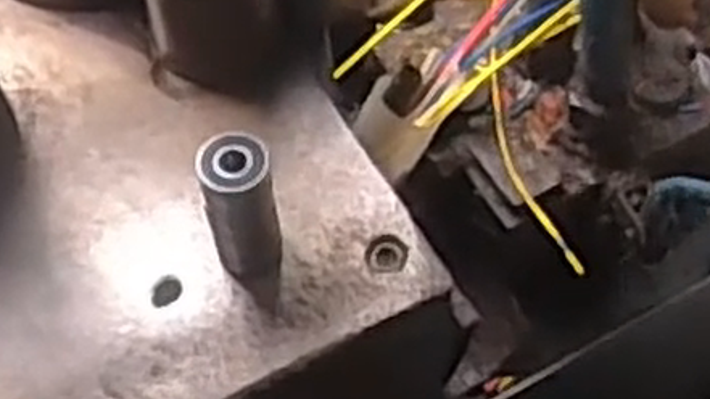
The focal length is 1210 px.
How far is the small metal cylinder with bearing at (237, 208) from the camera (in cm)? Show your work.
Opposite edges: (227, 132), (251, 284)
True size ~ 6.9 cm
Size in the image = sqrt((251 - 227)**2 + (284 - 132)**2) = 154 px
Distance from the camera = focal length * true size / size in the image = 1210 * 6.9 / 154 = 54.2 cm
